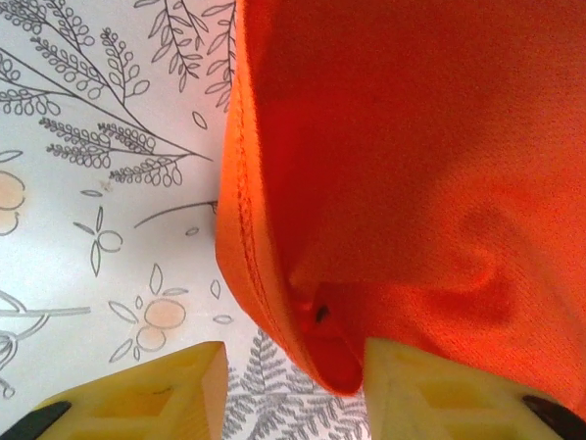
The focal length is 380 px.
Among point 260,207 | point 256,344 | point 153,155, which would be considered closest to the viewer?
point 260,207

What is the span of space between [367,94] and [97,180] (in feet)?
0.273

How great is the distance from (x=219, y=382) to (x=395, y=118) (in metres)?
0.092

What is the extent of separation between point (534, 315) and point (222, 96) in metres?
0.139

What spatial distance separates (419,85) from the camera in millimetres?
120

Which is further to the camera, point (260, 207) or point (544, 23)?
point (544, 23)

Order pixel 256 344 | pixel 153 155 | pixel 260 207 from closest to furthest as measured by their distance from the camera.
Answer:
pixel 260 207 → pixel 153 155 → pixel 256 344

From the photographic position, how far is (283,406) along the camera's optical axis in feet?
0.502

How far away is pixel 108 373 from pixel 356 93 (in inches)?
4.72

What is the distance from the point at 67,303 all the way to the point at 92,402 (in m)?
0.058

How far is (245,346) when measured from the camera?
13.8 centimetres

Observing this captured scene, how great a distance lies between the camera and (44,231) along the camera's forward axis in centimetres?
10.4

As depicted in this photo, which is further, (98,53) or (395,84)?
(395,84)

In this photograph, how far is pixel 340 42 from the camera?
4.38 inches

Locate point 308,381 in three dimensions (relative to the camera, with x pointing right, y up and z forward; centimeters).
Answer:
(0.6, -6.5, 15.3)

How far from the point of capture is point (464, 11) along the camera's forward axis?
11.7cm

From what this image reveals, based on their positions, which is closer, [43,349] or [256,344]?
[43,349]

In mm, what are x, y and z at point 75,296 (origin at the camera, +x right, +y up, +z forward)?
(-65, -23, 112)

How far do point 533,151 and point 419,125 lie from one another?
0.045 meters

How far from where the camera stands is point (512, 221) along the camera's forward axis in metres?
0.138

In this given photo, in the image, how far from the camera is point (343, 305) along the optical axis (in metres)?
0.136

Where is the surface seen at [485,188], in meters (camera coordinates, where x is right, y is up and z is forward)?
(0.067, 0.011, 0.132)

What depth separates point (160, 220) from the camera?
0.373ft
